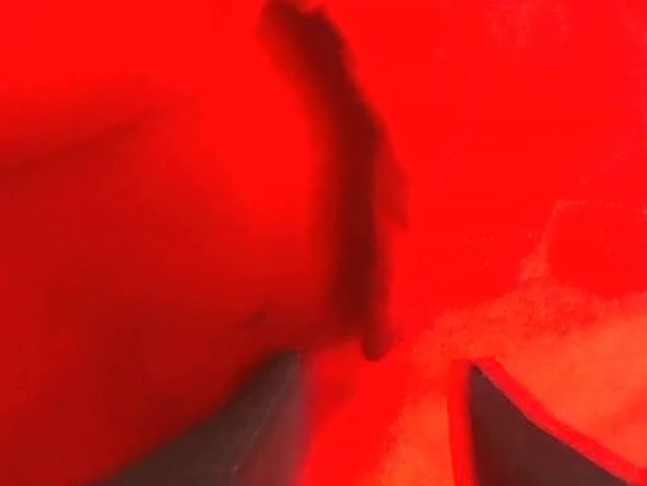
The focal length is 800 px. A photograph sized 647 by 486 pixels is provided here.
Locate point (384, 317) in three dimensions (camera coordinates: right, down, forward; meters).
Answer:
(0.012, 0.014, 0.151)

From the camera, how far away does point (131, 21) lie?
100 mm

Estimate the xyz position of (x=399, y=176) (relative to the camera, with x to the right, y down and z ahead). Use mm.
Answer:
(13, -11, 138)

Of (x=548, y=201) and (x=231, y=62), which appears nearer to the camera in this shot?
(x=231, y=62)

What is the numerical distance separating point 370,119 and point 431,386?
2.64 inches

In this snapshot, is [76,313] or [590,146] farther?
[590,146]

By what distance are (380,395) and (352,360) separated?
0.045 ft

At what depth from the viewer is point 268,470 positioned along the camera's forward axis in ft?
0.323

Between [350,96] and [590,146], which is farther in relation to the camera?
[590,146]

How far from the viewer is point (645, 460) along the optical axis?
25.4 cm

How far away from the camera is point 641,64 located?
16.0 centimetres

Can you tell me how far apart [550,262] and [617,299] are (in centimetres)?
3.6

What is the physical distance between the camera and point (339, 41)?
0.122 m

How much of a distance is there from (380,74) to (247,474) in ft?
0.222

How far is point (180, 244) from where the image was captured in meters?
0.120

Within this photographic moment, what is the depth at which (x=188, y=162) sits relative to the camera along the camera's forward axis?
0.380ft

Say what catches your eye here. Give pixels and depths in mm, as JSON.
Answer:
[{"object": "red t-shirt", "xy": [562, 21], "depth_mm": 144}]

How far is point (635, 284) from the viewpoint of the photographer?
200 millimetres
